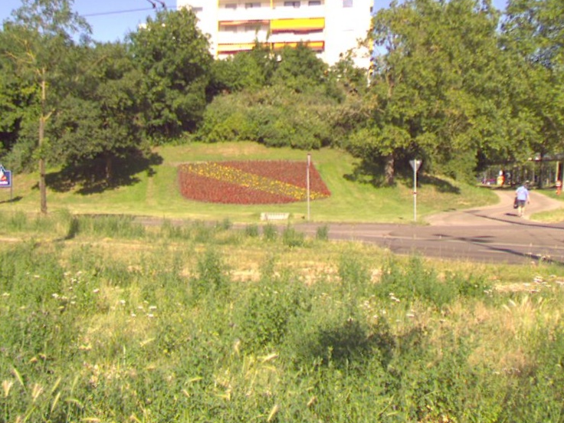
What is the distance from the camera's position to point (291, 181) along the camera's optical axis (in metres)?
47.5

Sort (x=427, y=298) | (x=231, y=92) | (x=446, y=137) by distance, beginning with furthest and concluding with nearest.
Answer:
(x=231, y=92) > (x=446, y=137) > (x=427, y=298)

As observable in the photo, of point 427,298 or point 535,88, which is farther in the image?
point 535,88

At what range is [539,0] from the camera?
245 ft

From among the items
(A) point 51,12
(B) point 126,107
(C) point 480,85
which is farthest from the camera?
(C) point 480,85

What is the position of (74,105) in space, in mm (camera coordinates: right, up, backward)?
(-12309, 6114, -44196)

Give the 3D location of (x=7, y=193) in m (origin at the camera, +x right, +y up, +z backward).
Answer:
(-18.38, 1.15, -49.84)

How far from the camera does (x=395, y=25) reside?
151 ft

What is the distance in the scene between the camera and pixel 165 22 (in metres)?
52.5

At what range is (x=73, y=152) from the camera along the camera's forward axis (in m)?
42.1

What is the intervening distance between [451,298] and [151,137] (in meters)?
47.4

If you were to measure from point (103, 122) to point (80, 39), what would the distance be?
66.4 ft

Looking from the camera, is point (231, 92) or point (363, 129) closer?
point (363, 129)

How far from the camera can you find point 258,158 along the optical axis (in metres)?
52.0

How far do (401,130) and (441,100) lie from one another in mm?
2936

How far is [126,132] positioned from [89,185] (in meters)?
4.88

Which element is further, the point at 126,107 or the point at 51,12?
the point at 126,107

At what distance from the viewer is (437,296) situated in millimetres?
8846

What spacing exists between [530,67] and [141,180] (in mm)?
44110

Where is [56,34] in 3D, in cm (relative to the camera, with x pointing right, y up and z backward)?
(-740, 565, -2430)

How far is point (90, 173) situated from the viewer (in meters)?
50.3

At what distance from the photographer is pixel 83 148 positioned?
138 feet

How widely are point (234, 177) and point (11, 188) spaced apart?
51.3 feet
